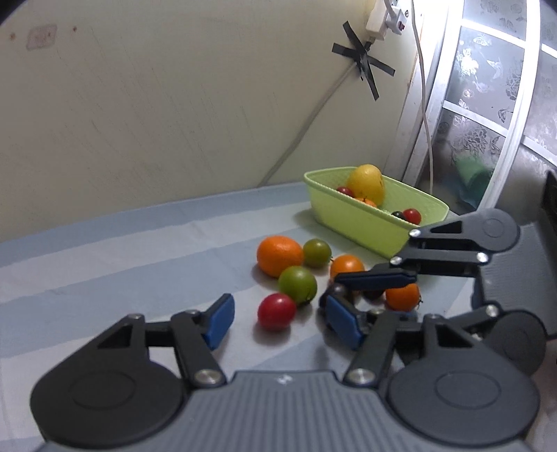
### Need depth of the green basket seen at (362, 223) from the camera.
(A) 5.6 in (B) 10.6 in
(B)

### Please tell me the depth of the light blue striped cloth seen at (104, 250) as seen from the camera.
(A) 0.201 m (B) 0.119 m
(A)

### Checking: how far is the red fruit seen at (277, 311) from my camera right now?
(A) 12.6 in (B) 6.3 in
(B)

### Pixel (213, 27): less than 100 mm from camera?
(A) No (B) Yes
(A)

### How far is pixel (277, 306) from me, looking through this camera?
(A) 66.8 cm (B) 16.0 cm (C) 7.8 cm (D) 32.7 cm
(B)

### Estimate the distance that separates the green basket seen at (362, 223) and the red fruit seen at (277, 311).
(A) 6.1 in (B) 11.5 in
(A)

